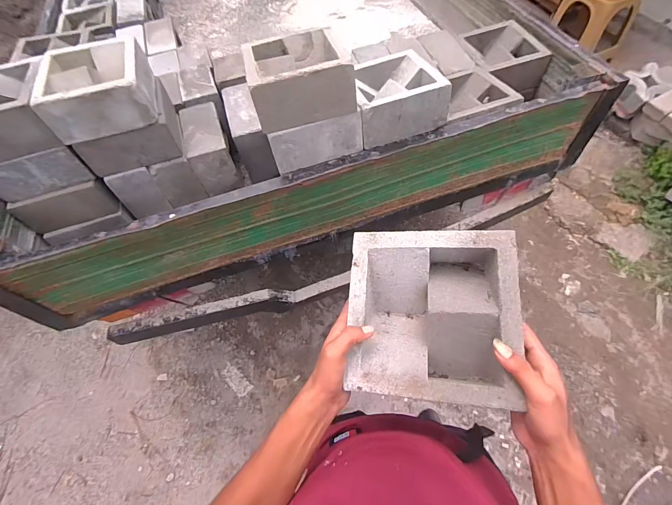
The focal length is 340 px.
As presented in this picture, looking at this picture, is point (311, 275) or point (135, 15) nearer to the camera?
point (135, 15)

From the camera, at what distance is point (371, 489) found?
32.2 cm

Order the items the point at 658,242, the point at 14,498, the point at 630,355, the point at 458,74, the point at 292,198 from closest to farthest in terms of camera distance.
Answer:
the point at 292,198
the point at 458,74
the point at 14,498
the point at 630,355
the point at 658,242

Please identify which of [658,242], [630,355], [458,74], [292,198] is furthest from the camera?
[658,242]

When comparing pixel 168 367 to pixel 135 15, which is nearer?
pixel 135 15

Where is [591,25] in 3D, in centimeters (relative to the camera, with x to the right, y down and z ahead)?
(133.3, -118.2, 176.6)

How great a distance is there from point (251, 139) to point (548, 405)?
82.4 cm

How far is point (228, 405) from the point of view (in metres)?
1.384

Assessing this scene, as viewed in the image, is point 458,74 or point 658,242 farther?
point 658,242

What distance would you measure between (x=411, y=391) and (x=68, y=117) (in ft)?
2.690

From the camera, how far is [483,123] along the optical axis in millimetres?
782

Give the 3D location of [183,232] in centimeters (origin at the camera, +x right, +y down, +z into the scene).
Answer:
(-33.8, -4.4, 74.9)

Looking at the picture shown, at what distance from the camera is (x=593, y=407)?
131.4cm

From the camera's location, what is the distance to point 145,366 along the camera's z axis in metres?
1.464

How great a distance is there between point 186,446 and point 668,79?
274.9 centimetres

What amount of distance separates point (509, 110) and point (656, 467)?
139.9 centimetres

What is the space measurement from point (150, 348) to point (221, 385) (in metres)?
0.380

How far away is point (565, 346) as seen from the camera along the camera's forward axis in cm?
146.1

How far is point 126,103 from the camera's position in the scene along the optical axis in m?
0.696

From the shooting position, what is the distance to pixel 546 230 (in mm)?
1704

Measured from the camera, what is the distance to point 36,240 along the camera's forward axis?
832mm

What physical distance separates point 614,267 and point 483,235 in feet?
5.298

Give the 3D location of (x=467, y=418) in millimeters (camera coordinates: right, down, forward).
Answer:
(512, 645, 1320)
